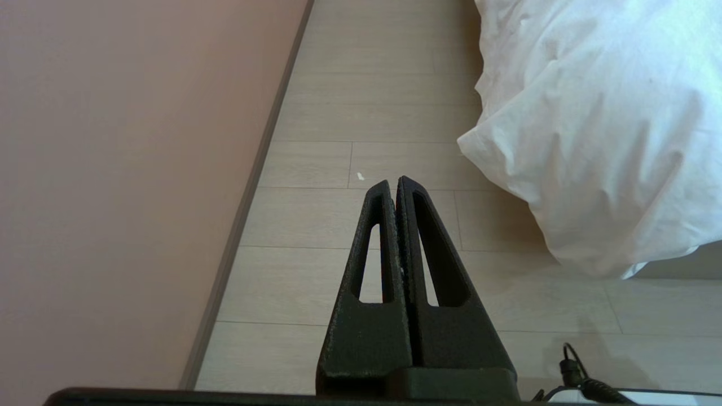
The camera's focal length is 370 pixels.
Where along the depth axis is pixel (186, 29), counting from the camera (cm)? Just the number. 67.2
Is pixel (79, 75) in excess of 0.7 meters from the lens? no
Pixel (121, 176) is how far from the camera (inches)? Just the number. 20.4
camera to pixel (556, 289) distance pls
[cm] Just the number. 81.2
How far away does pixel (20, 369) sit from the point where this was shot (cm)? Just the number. 37.9
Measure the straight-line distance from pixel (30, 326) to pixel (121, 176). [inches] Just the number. 8.5
